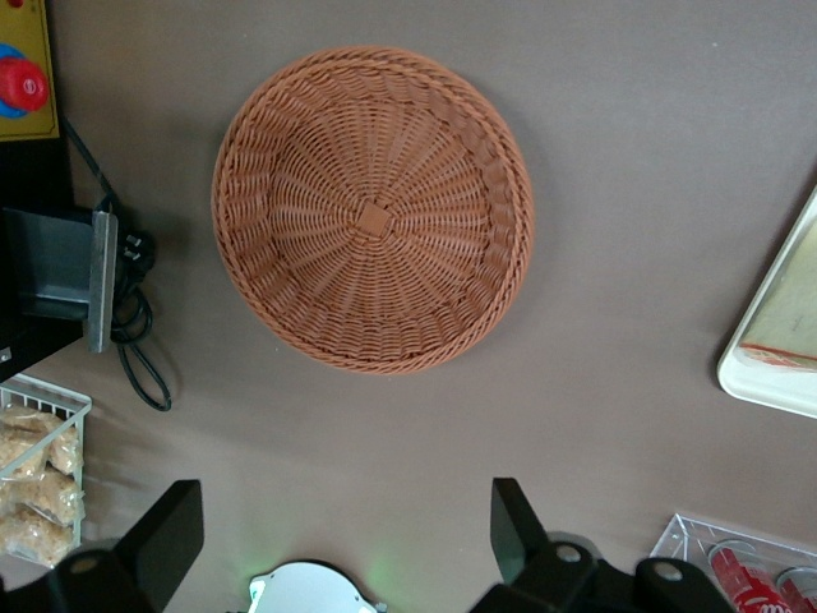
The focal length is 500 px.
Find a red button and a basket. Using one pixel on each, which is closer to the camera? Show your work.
Red button: pixel (23, 83), depth: about 41.9 cm
Basket: pixel (373, 204), depth: about 46.9 cm
Compare the depths: 41.9 < 46.9
Closer: red button
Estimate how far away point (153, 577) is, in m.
0.114
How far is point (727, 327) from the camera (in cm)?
48.5
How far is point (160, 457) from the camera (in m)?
0.664
